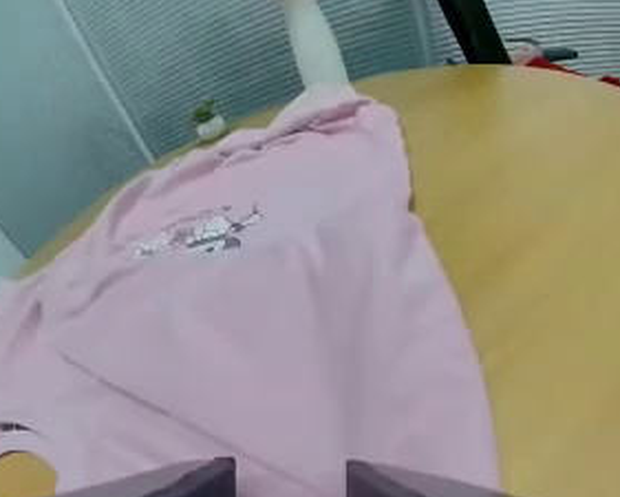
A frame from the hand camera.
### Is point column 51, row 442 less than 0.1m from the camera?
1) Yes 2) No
2

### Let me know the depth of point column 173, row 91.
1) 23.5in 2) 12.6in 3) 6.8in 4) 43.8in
4

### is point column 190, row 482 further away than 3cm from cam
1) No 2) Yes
2

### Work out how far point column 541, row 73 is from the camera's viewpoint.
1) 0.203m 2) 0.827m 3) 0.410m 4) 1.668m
3

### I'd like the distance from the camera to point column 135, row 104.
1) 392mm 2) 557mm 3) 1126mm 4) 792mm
3

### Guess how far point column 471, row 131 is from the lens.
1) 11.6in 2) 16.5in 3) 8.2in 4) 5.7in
1

